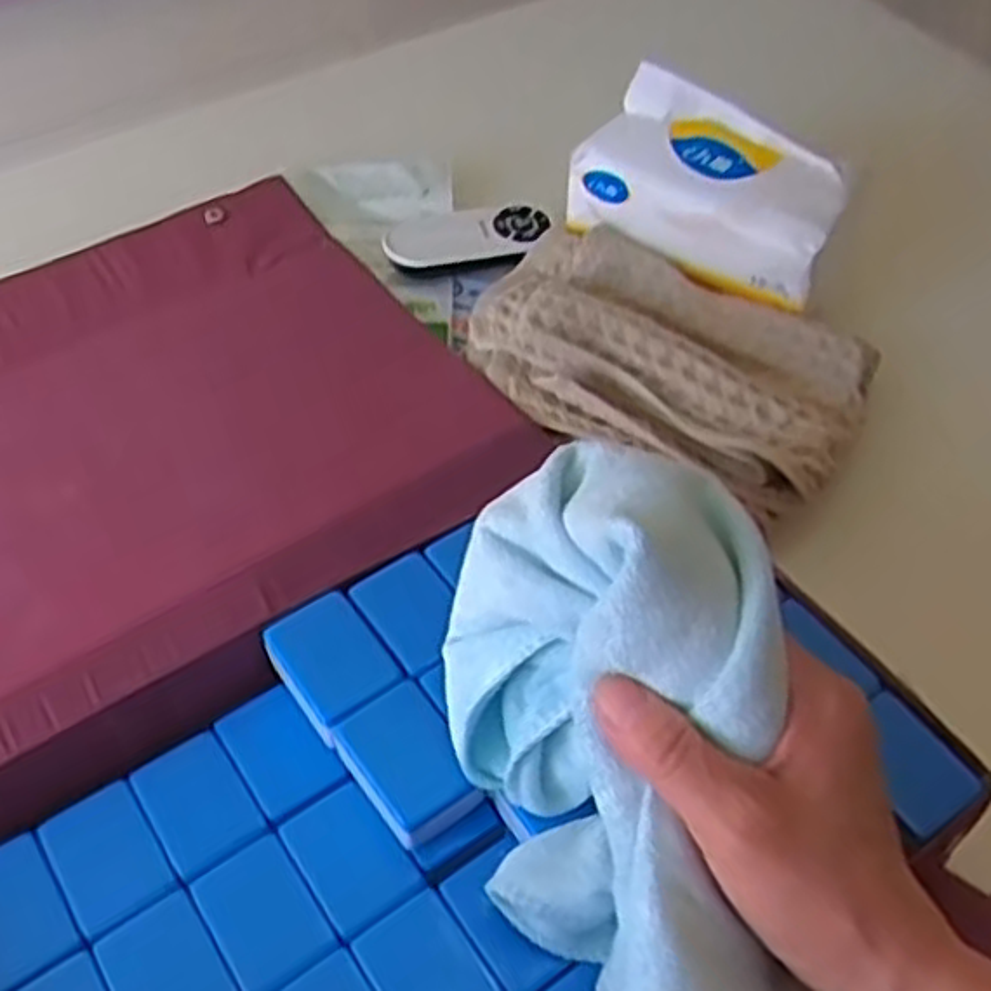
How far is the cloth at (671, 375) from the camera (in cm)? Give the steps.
Endpoints: (488, 289), (848, 448)
Physical size ≈ 22.5 cm
Size in pixels = √((848 − 488)² + (448 − 289)²) = 394 px
Focal length ≈ 1060 px
Depth = focal length × physical size / size in pixels = 1060 × 22.5 / 394 = 60.5 cm
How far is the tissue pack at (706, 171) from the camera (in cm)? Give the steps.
Endpoints: (577, 146), (822, 248)
Physical size ≈ 16.2 cm
Size in pixels = √((822 − 577)² + (248 − 146)²) = 265 px
Depth = focal length × physical size / size in pixels = 1060 × 16.2 / 265 = 64.8 cm
